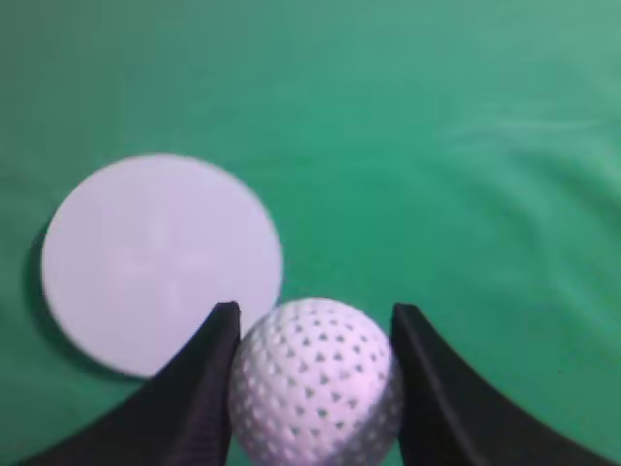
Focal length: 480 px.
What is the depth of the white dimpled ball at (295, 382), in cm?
9.9
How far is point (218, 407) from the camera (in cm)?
8.8
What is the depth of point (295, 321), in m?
0.101
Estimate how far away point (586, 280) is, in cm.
25.3
